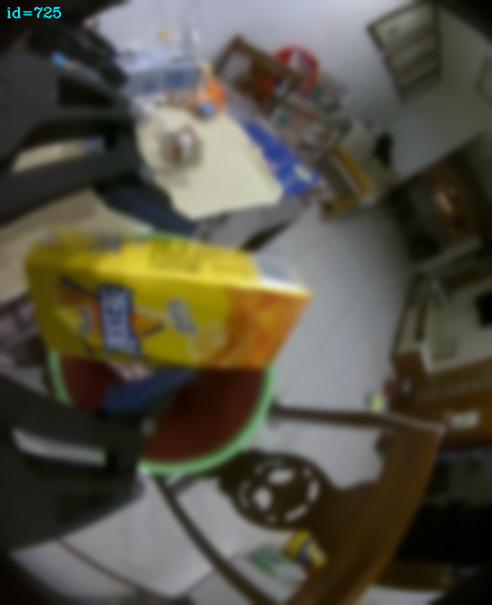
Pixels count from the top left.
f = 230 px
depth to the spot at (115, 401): 7 centimetres
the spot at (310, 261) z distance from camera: 173 centimetres
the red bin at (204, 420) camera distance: 26 centimetres
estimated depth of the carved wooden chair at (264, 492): 34 centimetres
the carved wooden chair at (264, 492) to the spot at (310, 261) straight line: 159 centimetres
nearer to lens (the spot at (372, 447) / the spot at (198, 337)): The spot at (198, 337)
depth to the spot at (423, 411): 147 centimetres
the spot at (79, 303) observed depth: 8 centimetres
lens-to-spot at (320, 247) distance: 187 centimetres
